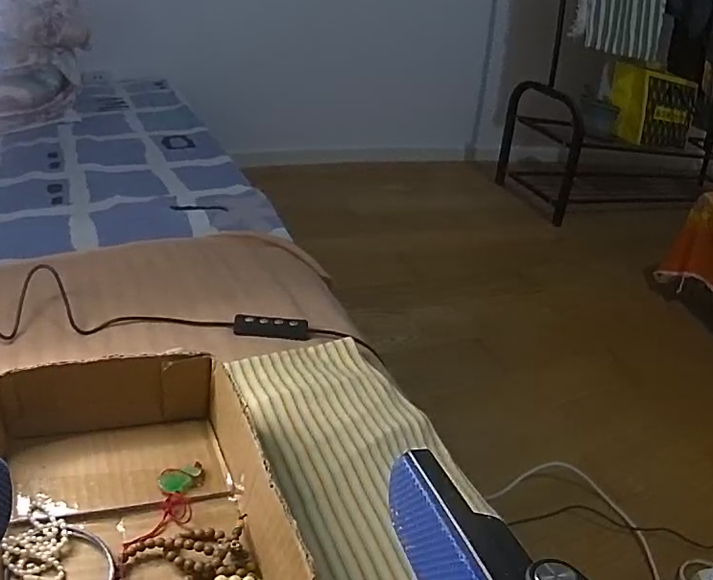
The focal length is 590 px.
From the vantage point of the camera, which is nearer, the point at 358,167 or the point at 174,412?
the point at 174,412

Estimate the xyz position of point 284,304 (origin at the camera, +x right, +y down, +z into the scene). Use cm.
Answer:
(-7.3, 1.5, 59.4)

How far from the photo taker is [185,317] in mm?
547

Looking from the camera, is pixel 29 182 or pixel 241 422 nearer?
pixel 241 422

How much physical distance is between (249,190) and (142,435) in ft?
1.748

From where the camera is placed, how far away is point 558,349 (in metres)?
1.208

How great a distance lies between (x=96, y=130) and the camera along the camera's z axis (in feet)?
3.499

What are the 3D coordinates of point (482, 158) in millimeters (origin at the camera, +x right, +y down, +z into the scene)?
(500, -494, 2216)

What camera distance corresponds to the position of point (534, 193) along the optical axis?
1.884m

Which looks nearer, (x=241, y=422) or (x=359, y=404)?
(x=241, y=422)

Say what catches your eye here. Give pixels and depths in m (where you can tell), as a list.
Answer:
- pearl strand (34, 550)
- shallow cardboard box (281, 530): 0.302 m

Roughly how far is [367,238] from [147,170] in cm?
70.9

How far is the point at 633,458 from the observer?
0.944m

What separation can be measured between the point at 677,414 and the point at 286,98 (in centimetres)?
140.8

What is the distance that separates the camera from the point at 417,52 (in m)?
1.892

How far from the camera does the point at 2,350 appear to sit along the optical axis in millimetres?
462

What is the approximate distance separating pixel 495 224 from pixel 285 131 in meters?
0.717

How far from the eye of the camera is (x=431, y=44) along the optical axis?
1.900 meters
